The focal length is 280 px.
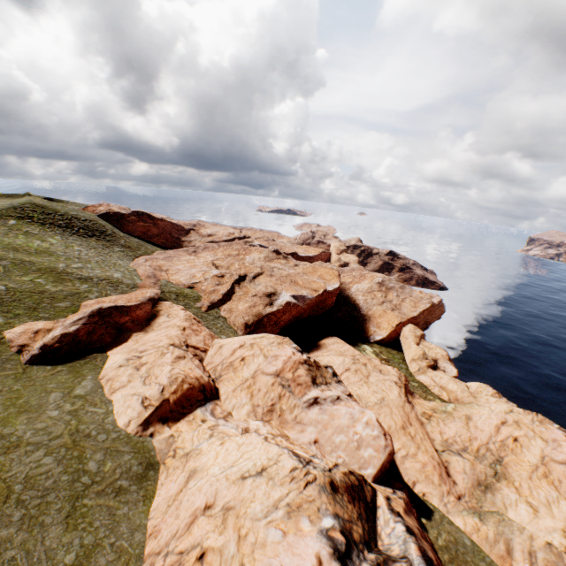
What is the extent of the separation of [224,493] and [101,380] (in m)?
15.2

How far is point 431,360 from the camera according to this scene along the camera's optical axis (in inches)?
1783

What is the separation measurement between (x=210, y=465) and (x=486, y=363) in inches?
2280

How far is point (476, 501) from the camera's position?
873 inches

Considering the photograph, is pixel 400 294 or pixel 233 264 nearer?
pixel 233 264

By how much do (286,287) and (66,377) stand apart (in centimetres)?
3051

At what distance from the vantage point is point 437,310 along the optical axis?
201 ft

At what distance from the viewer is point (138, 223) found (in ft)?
225

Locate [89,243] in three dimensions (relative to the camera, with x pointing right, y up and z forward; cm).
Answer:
(-3403, 693, 4984)

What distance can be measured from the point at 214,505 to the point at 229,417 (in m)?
8.85

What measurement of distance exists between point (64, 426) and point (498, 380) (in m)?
59.9

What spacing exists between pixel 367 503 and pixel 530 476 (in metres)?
19.7

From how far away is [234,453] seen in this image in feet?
48.3

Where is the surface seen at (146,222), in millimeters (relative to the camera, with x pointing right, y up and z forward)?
(-33978, 15065, 70375)

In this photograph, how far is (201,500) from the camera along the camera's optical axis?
12430 mm

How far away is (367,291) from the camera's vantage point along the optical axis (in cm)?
6838

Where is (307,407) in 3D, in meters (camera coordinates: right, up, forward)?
(1.92, -9.82, 22.38)

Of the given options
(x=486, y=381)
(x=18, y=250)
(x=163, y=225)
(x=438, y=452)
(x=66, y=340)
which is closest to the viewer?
(x=66, y=340)

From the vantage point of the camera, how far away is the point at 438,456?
970 inches

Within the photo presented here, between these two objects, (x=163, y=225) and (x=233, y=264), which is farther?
(x=163, y=225)

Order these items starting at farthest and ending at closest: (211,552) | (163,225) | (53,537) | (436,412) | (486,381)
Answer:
(163,225) → (486,381) → (436,412) → (53,537) → (211,552)

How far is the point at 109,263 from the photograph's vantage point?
45688 mm

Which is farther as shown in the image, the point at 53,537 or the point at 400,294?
the point at 400,294
